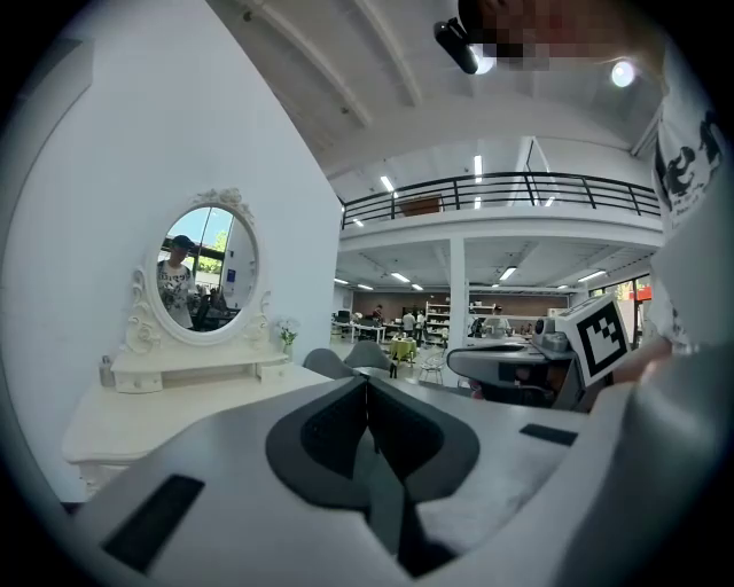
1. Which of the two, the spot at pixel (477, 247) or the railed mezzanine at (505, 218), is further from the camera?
I think the spot at pixel (477, 247).
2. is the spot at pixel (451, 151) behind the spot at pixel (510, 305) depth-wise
No
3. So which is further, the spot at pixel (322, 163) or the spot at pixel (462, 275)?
the spot at pixel (322, 163)
